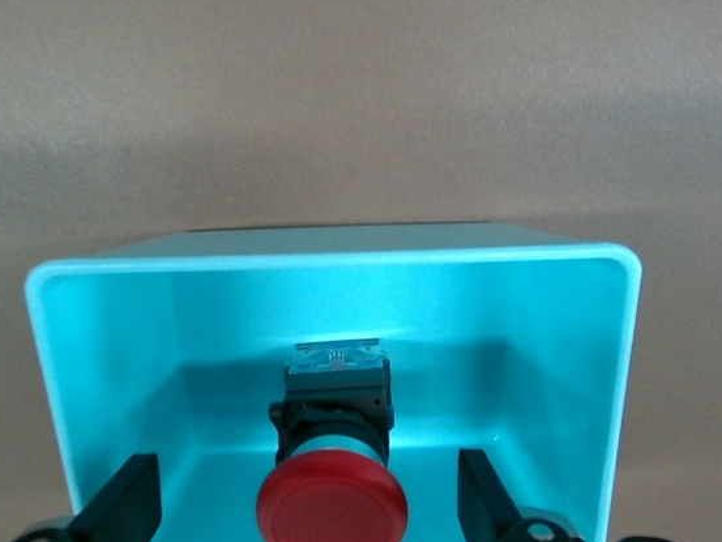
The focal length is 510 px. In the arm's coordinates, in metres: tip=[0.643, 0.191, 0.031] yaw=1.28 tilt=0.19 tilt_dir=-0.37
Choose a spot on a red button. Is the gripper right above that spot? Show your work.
Red button: at (333, 513)
Spot straight below the gripper: (311, 463)
Offset right in the picture ≈ 0.009 m
Offset up in the picture ≈ 0.015 m, ignoring height (the point only appears below the landing spot because of the viewpoint)
Picture right, in the arm's axes = (cos(yaw), sin(yaw)) = (cos(1.28), sin(1.28)) = (0.287, 0.958)
Picture up, in the arm's axes = (-sin(yaw), cos(yaw)) = (-0.958, 0.287)
Move = offset right × picture right + offset up × picture up = 0.009 × (0.287, 0.958) + 0.015 × (-0.958, 0.287) = (-0.012, 0.013) m
Target = tip + move = (0.643, 0.191) + (-0.012, 0.013) = (0.631, 0.204) m
Distance to move = √((-0.012)² + 0.013²) = 0.018 m
Lined up (within 0.02 m)? 0.018 < 0.02, so yes
